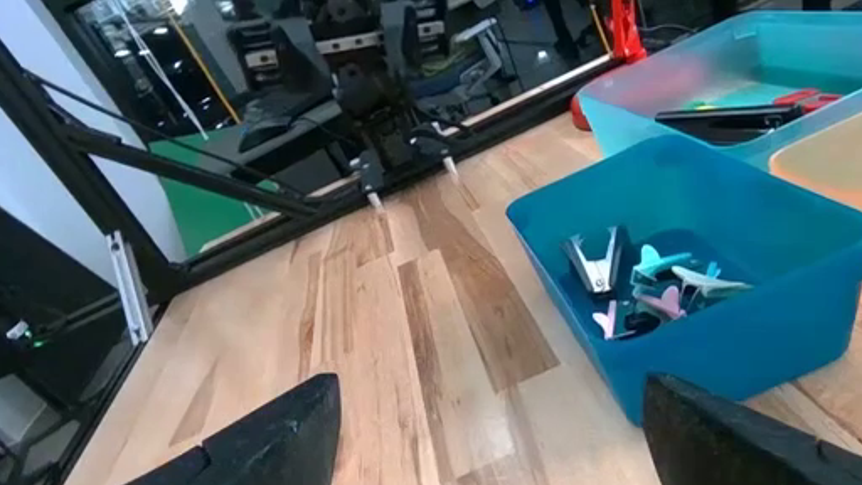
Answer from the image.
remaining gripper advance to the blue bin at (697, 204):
0.267 meters
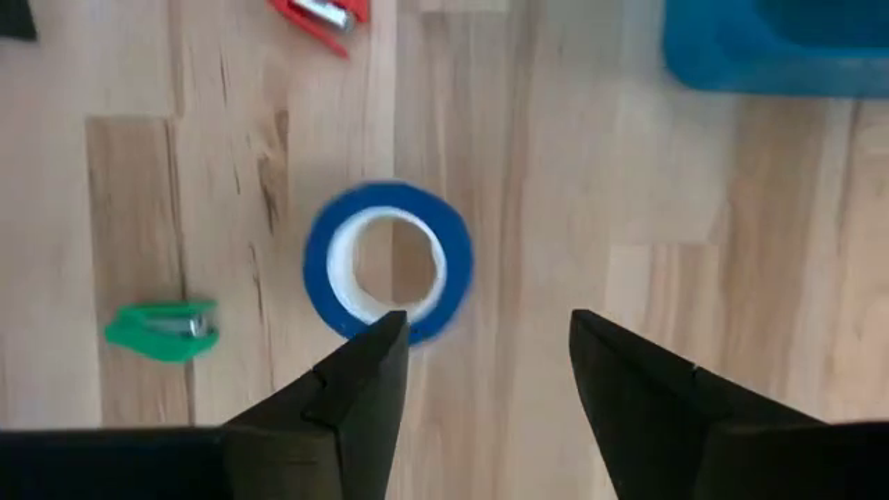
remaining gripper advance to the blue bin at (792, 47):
0.023 meters
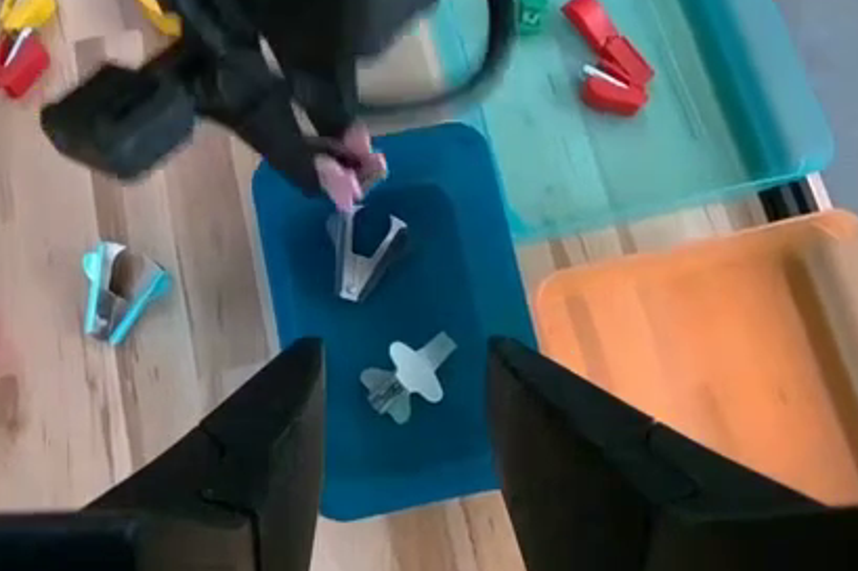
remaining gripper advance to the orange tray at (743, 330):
0.266 meters
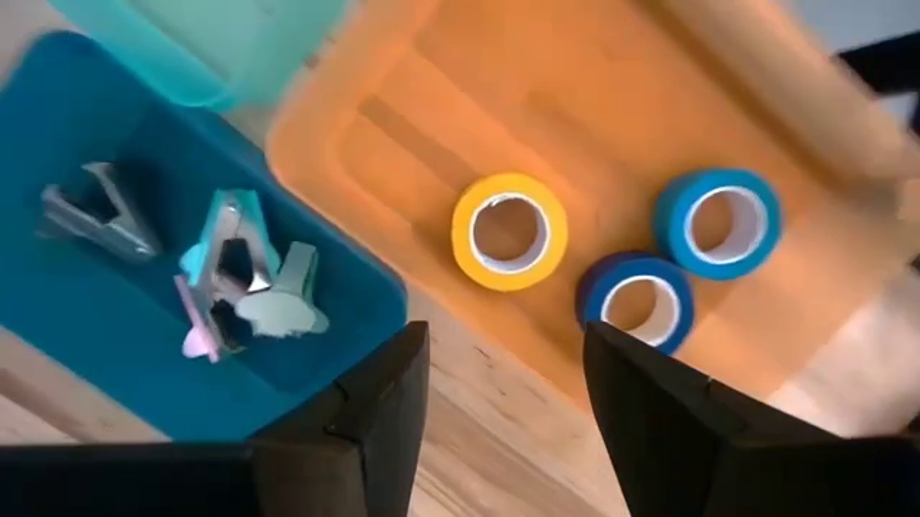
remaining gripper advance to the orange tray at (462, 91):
0.172 meters
